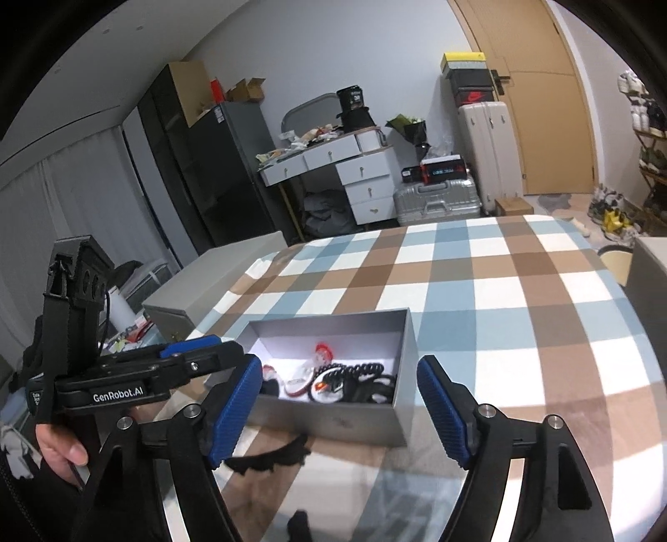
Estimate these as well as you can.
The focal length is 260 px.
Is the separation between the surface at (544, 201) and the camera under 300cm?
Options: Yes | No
Yes

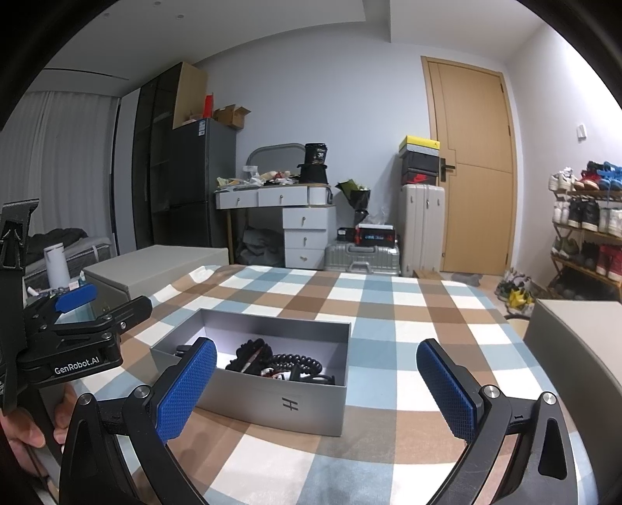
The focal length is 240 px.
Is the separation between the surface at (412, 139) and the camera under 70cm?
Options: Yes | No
No

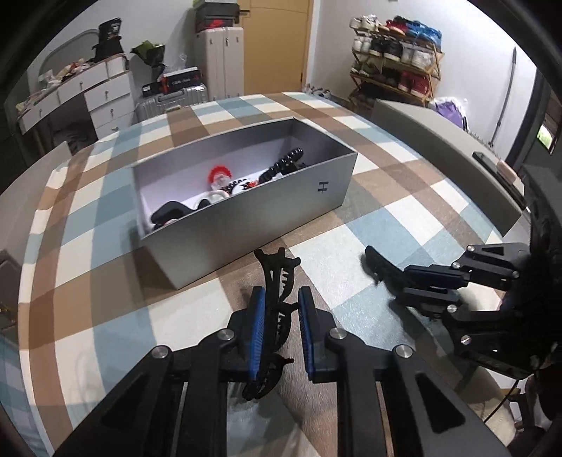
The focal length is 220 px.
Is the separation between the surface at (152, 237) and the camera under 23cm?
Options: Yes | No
Yes

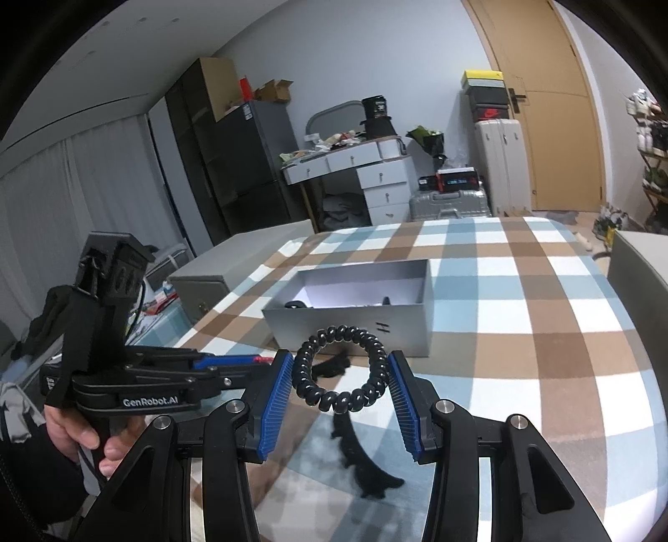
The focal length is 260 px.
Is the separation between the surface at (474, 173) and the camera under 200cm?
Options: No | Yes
Yes

